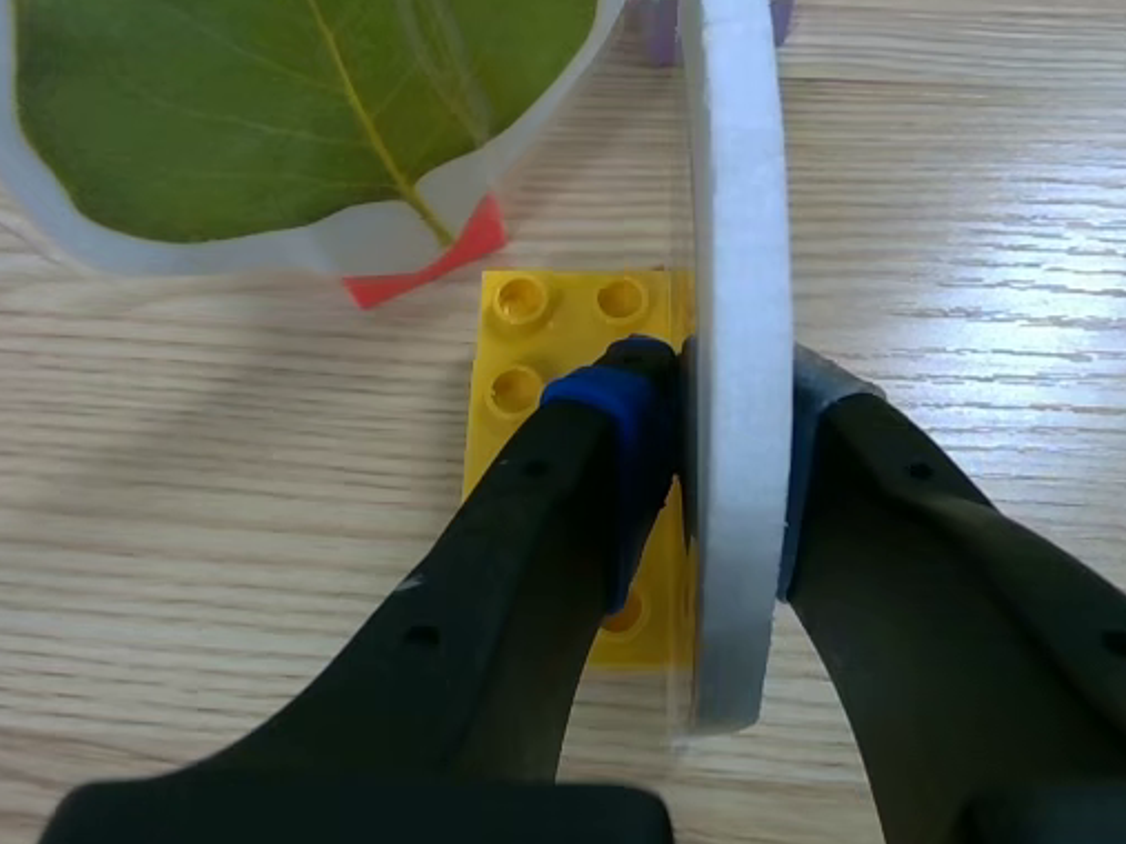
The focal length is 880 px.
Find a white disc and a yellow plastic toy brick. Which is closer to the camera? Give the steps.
White disc: at (740, 389), depth ~ 9.8 cm
Yellow plastic toy brick: at (547, 323), depth ~ 18.4 cm
Comparison: 9.8 < 18.4
Closer to the camera: white disc
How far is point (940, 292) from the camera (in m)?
0.170
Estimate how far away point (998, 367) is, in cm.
16.3
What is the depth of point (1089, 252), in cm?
17.2
